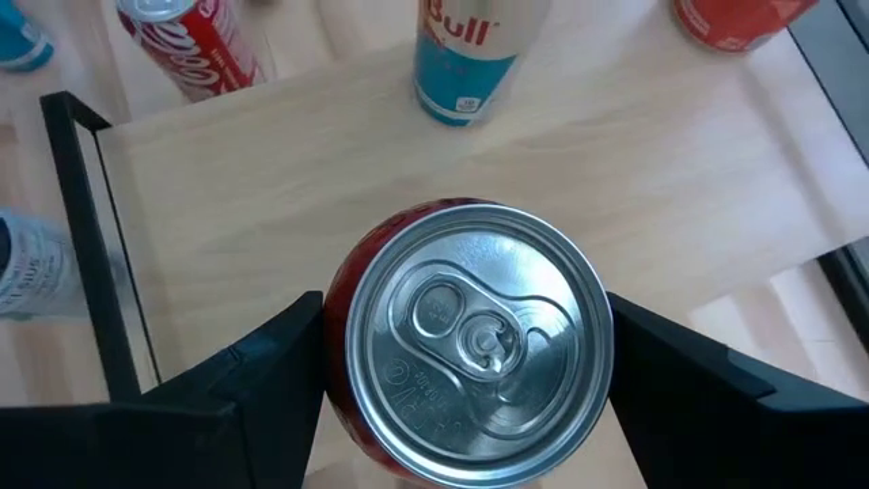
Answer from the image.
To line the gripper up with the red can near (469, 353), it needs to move 0.3 cm to the left.
